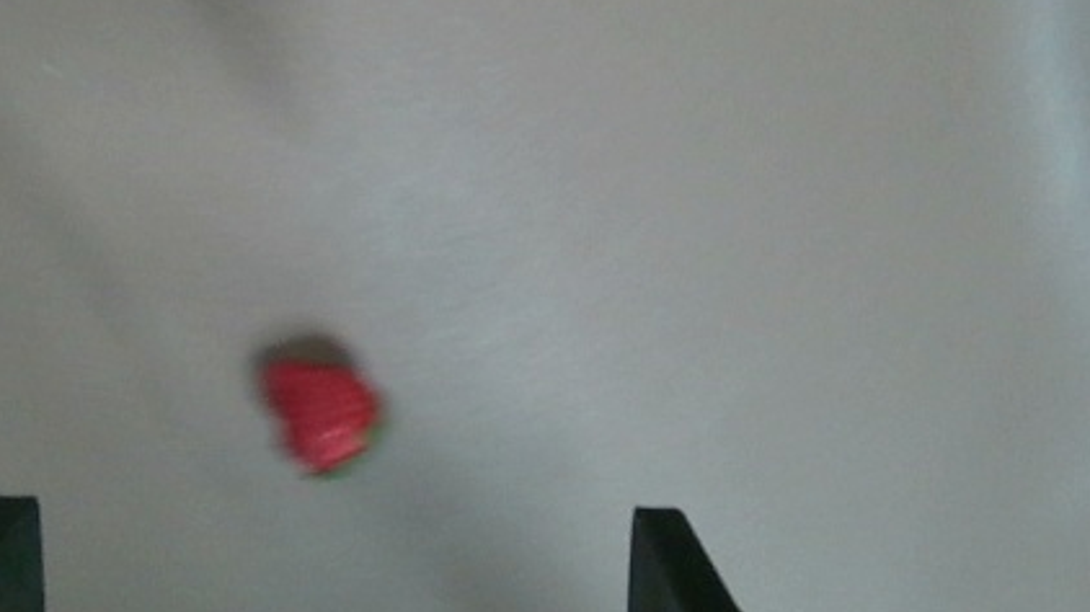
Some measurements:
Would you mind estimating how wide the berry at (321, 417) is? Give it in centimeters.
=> About 3 centimeters.
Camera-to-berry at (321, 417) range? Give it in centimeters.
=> The depth is 28 centimeters.
